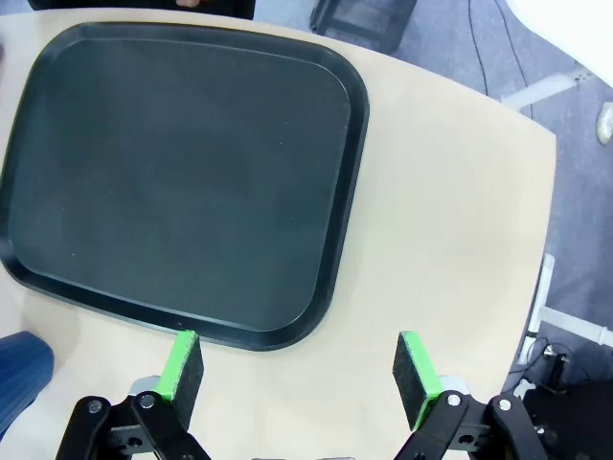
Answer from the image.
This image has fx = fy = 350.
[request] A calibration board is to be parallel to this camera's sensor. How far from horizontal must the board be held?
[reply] approx. 6°
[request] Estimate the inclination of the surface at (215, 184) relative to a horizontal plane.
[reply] approx. 0°
